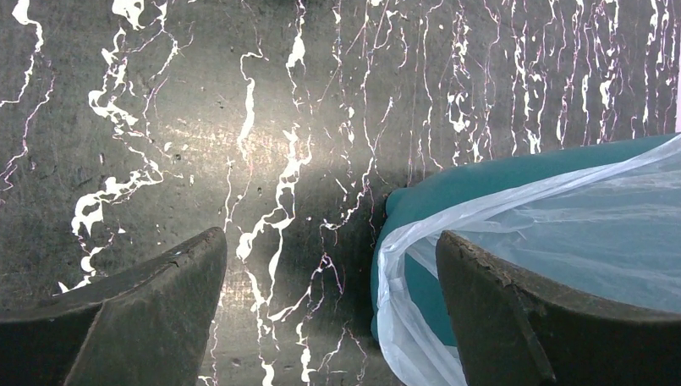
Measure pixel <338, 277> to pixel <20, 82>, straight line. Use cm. 26.1
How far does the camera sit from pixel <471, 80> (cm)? 40.0
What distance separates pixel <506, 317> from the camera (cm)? 8.9
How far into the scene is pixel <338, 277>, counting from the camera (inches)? 12.7
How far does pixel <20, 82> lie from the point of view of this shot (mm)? 215
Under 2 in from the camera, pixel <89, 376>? No
